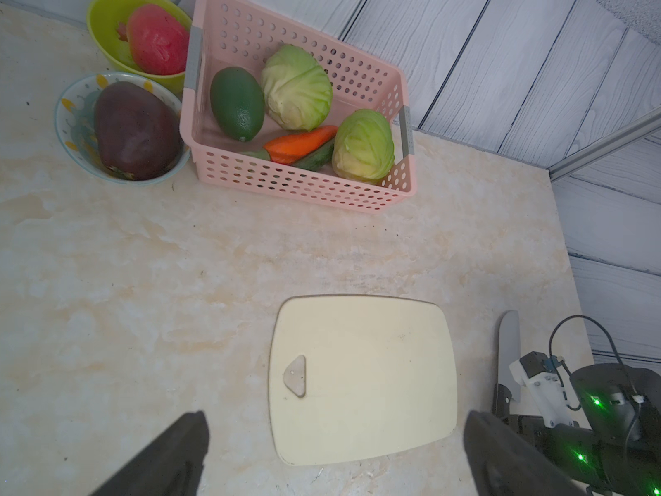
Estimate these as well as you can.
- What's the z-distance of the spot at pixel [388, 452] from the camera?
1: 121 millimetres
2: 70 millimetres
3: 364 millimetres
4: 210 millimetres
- 3
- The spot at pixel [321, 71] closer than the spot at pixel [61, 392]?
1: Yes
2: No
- 2
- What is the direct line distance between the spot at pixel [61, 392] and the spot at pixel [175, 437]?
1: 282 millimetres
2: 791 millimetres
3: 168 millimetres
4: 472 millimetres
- 1
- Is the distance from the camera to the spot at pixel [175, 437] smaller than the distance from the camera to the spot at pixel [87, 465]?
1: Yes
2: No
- 1
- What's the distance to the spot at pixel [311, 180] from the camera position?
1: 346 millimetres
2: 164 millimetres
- 1
